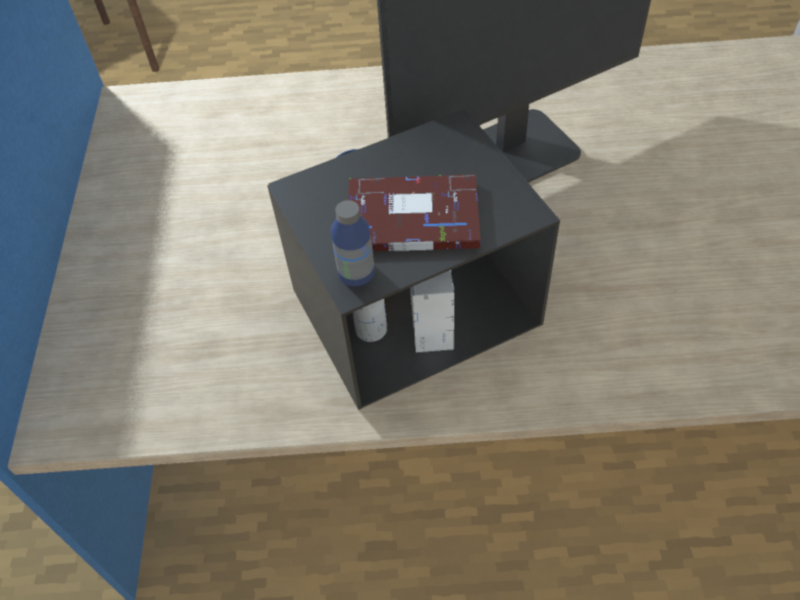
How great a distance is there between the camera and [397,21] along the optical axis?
1259 mm

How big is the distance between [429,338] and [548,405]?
218mm

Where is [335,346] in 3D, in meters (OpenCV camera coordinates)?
(-0.100, 0.072, 1.268)

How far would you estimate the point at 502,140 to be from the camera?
161.7 cm

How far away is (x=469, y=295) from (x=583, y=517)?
73.2 cm

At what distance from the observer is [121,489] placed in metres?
1.775

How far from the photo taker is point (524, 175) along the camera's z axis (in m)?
1.597

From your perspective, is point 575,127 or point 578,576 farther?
point 578,576

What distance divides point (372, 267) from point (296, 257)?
7.56 inches

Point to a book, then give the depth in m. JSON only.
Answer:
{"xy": [419, 211], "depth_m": 1.187}

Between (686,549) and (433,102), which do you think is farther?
(686,549)

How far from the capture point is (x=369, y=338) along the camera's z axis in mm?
1374

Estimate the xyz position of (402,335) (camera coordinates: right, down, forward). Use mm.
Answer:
(4, 60, 1392)

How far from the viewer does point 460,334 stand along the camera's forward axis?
1.387 metres

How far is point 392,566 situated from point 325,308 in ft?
2.804

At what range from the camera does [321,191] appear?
4.079ft

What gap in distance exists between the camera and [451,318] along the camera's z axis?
1.298 m

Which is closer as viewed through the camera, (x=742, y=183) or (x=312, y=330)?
(x=312, y=330)

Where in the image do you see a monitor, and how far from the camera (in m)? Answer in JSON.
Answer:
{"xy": [501, 65], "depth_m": 1.444}
